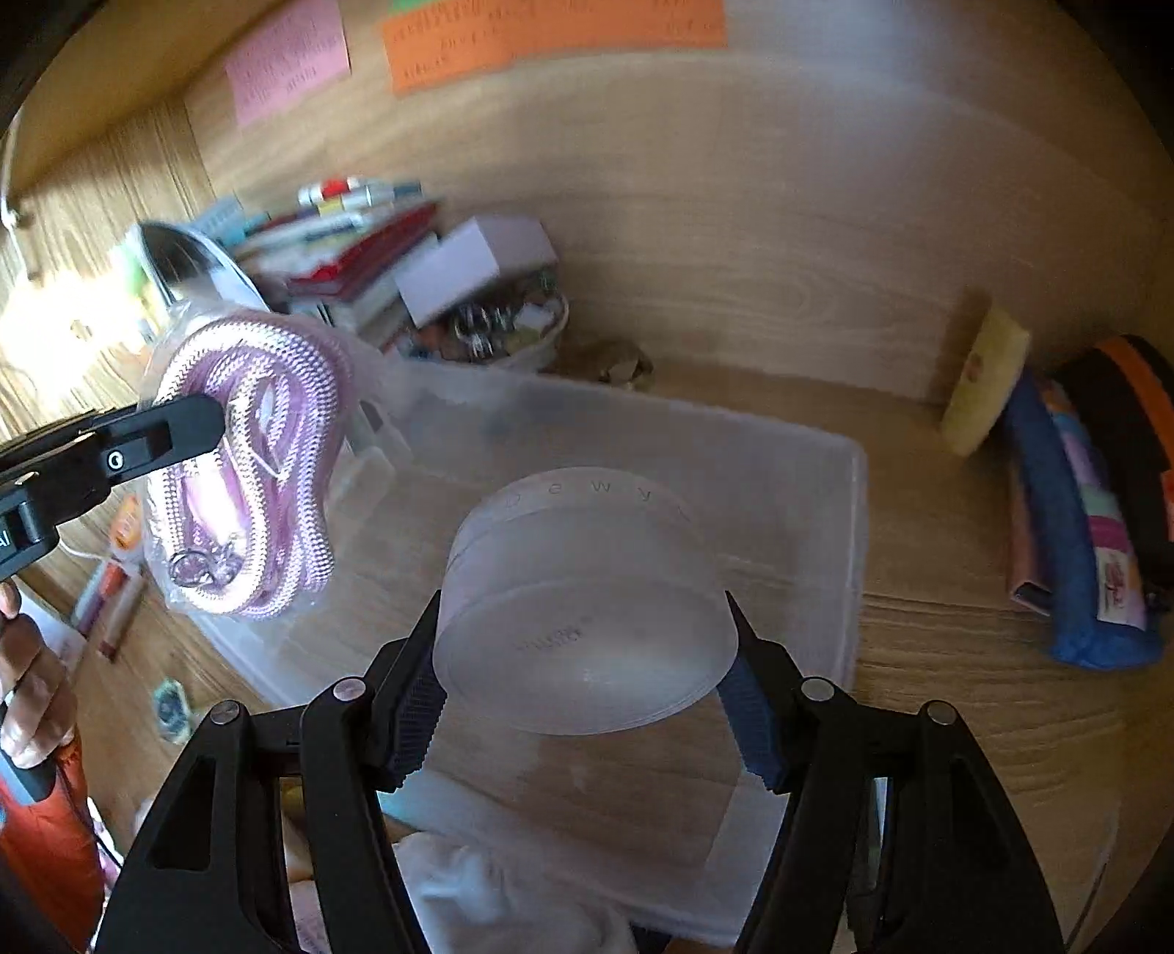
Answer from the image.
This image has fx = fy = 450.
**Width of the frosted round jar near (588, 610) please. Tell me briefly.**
Close to 53mm.

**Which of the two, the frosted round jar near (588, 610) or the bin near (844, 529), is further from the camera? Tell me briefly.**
The bin is the farther one.

